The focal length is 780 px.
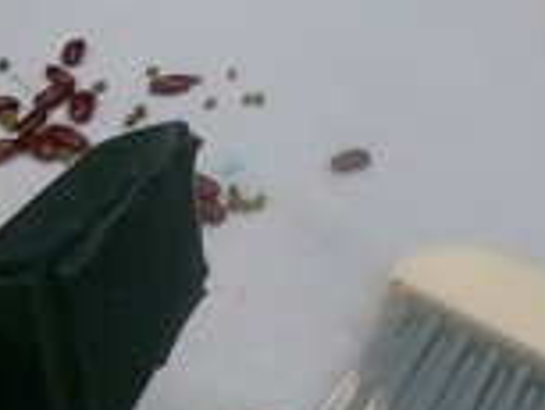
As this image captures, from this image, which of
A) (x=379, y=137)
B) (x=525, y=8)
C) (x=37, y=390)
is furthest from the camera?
(x=525, y=8)

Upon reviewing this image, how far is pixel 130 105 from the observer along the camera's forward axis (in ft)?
1.02

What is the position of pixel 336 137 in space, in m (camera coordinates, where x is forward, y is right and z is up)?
(0.310, 0.026, 0.027)

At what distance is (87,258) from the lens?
0.07 meters

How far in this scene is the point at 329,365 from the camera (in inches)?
9.02

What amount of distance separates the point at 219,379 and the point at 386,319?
49 millimetres

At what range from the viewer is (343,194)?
0.934 ft

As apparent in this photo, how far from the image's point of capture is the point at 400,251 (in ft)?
0.87

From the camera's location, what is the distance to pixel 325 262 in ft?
0.85

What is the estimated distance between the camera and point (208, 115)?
31.1 centimetres

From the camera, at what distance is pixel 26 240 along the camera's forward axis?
0.07 metres

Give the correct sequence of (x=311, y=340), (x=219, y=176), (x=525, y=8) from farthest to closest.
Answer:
(x=525, y=8) > (x=219, y=176) > (x=311, y=340)

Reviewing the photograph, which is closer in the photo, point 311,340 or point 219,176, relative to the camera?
point 311,340

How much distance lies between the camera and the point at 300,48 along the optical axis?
1.171 ft

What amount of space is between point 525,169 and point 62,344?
0.871ft

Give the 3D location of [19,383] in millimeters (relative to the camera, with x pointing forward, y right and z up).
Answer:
(71, -20, -14)

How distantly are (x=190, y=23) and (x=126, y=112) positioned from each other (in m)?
0.07

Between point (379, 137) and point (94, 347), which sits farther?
point (379, 137)

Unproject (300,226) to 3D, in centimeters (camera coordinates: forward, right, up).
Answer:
(27.0, 1.1, -0.7)

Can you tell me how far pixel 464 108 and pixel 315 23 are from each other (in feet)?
0.29

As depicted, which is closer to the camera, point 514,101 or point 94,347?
point 94,347

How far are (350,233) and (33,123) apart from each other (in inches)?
4.72

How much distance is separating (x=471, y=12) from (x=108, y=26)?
0.613 feet
